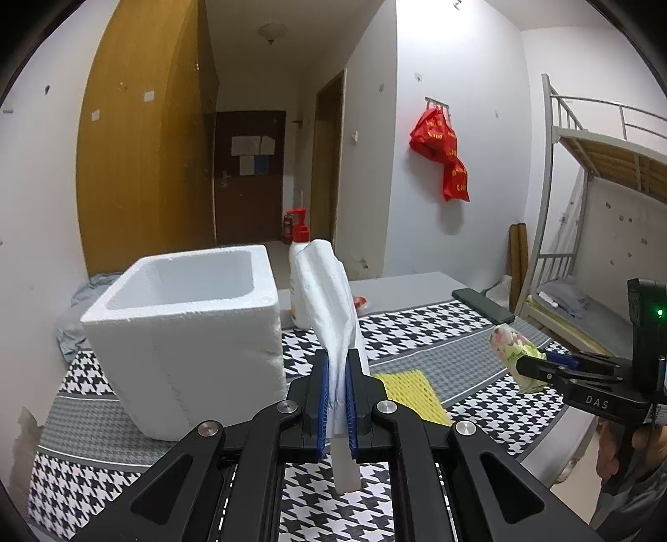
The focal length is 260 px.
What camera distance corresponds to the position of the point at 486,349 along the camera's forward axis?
39.9 cm

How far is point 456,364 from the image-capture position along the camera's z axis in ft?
1.191

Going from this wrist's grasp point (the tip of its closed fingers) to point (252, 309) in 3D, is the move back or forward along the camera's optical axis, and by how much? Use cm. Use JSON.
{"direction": "forward", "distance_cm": 4.7}

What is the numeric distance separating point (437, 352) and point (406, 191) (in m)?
1.254

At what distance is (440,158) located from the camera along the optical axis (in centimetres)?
130.7

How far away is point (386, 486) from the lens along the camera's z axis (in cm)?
19.1

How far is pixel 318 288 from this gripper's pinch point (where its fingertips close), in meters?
0.038

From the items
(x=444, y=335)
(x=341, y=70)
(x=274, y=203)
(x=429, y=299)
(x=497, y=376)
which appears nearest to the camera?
(x=497, y=376)

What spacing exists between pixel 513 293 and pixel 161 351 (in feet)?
8.440

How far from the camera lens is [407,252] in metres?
1.589

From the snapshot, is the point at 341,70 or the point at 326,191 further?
the point at 326,191

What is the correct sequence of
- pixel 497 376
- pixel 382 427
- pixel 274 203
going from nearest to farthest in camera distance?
pixel 382 427
pixel 497 376
pixel 274 203

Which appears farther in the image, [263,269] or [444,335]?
[444,335]

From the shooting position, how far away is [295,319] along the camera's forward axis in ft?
1.438

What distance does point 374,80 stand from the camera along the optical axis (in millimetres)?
1293

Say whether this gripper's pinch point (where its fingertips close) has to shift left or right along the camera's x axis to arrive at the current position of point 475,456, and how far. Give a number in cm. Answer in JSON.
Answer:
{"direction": "right", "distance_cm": 3.6}

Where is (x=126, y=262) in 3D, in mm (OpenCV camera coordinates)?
(-1192, -158, 1097)

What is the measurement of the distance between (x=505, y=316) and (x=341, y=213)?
5.870ft

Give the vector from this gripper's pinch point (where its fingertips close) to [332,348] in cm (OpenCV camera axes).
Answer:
(-0.1, -0.9, -1.7)

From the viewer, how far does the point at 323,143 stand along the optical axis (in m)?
2.511

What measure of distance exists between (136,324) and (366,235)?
1664 mm

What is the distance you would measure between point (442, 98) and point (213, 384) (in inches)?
72.69

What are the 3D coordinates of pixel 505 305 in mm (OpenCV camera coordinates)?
(1507, 135, 1923)

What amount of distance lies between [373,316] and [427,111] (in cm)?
140.9

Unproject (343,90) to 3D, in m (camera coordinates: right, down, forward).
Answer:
(0.070, -1.705, 1.703)

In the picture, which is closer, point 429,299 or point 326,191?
point 429,299

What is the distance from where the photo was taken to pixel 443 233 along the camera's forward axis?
1.627m
